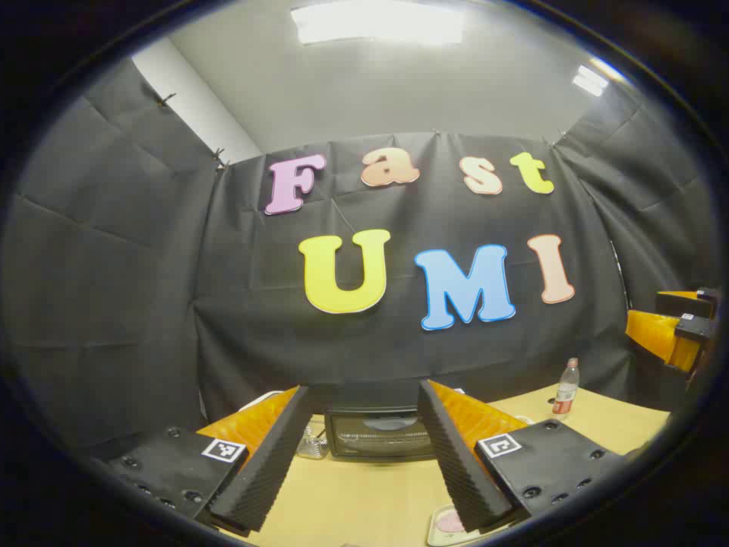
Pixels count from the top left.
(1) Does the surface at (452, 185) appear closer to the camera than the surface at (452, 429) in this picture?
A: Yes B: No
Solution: B
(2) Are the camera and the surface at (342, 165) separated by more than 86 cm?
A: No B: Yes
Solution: B
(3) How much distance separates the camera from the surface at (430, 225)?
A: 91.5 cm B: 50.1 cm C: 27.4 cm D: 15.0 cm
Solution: A
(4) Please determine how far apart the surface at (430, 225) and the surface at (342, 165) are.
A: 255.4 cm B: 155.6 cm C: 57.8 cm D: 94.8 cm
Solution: C
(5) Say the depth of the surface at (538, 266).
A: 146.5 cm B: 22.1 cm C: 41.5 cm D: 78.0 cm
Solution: D
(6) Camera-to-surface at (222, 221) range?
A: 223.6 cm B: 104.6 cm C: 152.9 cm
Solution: B
